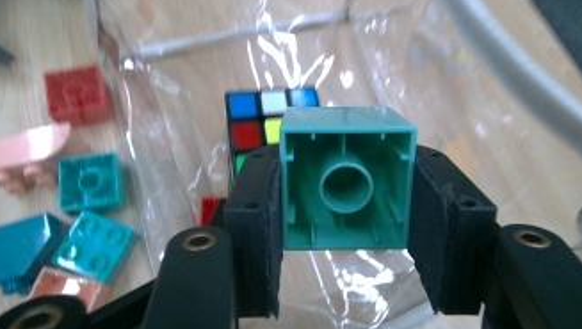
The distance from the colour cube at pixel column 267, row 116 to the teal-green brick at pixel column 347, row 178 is fourteen centimetres.
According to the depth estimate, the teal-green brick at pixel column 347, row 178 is nine centimetres from the camera.
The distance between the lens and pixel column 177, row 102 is twenty-eight centimetres.
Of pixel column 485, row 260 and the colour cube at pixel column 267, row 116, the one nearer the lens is pixel column 485, row 260.
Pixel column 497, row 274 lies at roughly seven centimetres from the camera.
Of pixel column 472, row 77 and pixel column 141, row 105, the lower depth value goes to pixel column 141, row 105.
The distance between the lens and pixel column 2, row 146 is twenty-two centimetres.
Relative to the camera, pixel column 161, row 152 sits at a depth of twenty-seven centimetres.
